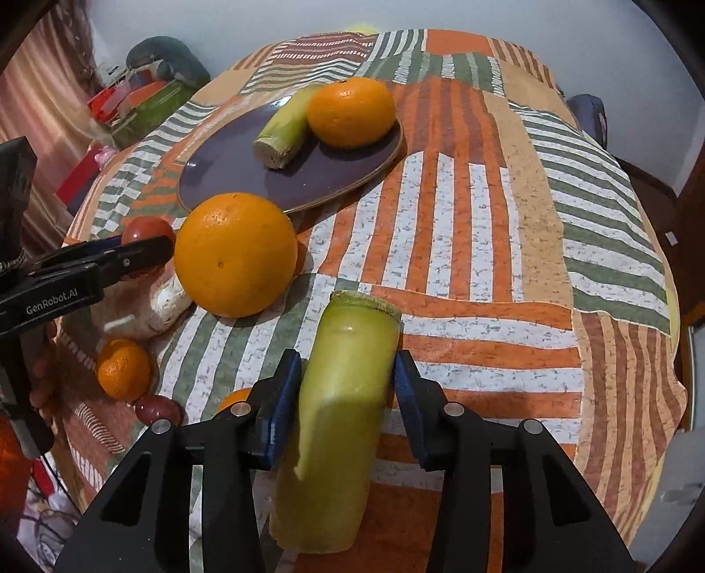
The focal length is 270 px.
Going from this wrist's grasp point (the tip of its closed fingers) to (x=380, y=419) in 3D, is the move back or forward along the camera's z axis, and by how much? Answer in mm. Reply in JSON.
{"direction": "back", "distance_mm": 35}

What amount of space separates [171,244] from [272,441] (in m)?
0.150

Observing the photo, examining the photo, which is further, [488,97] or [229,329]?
[488,97]

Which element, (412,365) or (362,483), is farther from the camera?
(412,365)

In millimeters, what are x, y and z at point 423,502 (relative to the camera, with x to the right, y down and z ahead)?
(33, 90, 88)

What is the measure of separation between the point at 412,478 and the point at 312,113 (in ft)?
0.751

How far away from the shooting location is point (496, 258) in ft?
0.441

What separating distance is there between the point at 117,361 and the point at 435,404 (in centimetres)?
15.7

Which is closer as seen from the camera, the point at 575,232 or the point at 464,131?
the point at 575,232

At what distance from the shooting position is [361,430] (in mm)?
87

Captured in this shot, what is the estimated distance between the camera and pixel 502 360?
106 mm

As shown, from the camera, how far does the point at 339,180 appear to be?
16.9 centimetres

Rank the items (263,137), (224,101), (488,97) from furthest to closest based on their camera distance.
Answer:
(224,101) → (488,97) → (263,137)

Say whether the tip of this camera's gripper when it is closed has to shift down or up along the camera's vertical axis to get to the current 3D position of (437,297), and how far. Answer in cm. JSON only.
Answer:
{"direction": "up", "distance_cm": 3.4}

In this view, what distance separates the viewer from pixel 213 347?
131mm

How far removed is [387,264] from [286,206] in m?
0.076

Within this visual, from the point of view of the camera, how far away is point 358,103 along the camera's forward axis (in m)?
0.153

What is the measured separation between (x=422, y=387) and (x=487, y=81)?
37.4 centimetres

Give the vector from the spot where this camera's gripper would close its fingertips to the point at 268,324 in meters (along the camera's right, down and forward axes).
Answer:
(-0.040, -0.020, 0.005)

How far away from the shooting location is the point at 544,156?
161mm

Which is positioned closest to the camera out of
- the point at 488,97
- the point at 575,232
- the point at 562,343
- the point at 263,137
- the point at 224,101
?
the point at 562,343

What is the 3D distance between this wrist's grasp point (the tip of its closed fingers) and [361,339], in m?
0.034

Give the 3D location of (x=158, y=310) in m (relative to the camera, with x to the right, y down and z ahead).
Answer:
(-0.111, 0.011, 0.134)

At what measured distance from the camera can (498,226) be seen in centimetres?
14.2

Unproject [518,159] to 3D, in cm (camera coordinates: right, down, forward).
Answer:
(13.6, -10.4, 16.4)

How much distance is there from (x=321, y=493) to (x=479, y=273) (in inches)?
5.00

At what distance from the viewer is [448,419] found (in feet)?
0.227
